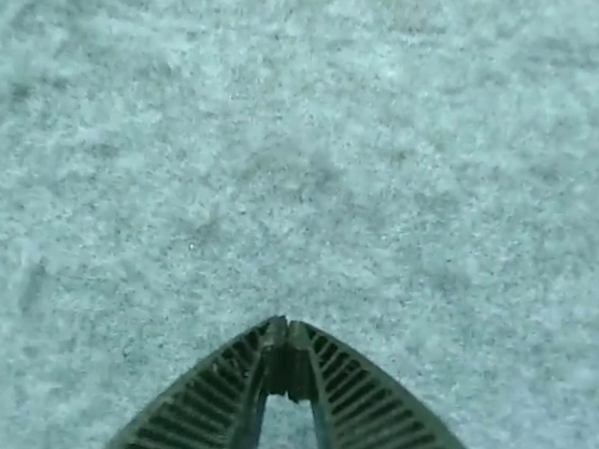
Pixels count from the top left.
Question: Seen from the camera, which is farther off, the surface at x=556, y=240 or the surface at x=239, y=434?
[a] the surface at x=239, y=434
[b] the surface at x=556, y=240
Answer: b

Question: which of the surface at x=467, y=261 and the surface at x=229, y=394 does the camera see from farther away
[a] the surface at x=467, y=261
[b] the surface at x=229, y=394
Answer: a

Question: What's the distance from my viewpoint to the surface at x=250, y=248?
[a] 15.1 centimetres
[b] 151.3 centimetres
[c] 32.6 centimetres
[d] 70.2 centimetres
Answer: a

Question: Guess how far the surface at x=293, y=6 is from the lens.
[a] 24.5 centimetres
[b] 7.5 centimetres
[c] 16.5 centimetres
[d] 11.2 centimetres
Answer: c

